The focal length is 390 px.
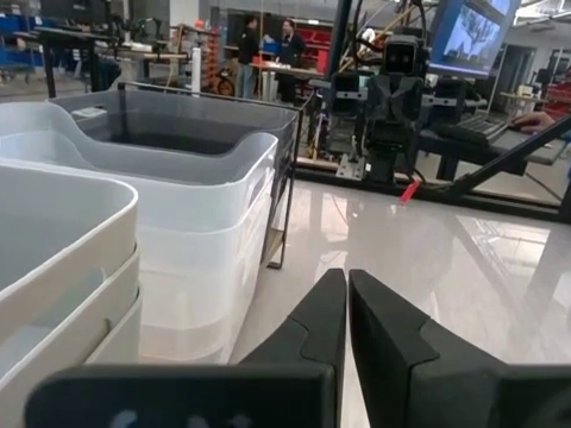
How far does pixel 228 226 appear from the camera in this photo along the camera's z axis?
0.211 metres

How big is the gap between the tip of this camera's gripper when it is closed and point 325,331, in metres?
0.042

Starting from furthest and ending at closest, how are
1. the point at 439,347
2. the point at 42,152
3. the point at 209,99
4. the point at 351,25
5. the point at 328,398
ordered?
the point at 351,25 > the point at 209,99 > the point at 42,152 > the point at 439,347 > the point at 328,398

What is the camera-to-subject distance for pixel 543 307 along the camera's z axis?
0.342m

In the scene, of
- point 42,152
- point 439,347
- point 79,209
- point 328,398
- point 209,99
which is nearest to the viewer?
point 328,398

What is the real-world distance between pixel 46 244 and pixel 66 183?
41mm

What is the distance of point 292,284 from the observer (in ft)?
1.131

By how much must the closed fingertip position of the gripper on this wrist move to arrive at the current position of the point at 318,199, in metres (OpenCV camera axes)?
(0.025, -0.039, 0.392)

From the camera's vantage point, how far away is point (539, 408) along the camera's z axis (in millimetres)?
34

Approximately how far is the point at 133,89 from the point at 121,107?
0.023 m

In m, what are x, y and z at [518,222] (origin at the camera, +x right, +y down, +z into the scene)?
(0.311, 0.012, 0.492)

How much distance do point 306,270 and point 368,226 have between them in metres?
0.120

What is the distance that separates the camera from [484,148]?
68.2 centimetres

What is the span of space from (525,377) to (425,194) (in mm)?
537

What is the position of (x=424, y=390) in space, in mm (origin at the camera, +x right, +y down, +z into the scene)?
(19, 25, 52)

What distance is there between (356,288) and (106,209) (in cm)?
14.9

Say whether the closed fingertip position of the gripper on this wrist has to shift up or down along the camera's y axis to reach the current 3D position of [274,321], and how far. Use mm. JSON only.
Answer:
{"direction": "down", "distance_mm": 65}

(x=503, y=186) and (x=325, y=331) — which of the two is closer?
(x=325, y=331)

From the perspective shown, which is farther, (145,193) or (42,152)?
(42,152)

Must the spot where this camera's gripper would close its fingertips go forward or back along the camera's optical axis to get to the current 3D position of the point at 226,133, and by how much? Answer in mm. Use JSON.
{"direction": "forward", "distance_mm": 303}

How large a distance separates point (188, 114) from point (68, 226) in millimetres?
241

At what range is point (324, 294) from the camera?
0.282 ft

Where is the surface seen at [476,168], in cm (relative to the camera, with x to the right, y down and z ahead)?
(35.0, -8.4, 68.1)

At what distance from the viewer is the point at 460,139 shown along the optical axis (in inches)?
27.28

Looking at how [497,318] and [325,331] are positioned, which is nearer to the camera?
[325,331]

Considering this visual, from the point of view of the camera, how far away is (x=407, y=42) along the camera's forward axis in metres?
0.468

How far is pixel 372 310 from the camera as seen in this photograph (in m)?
0.077
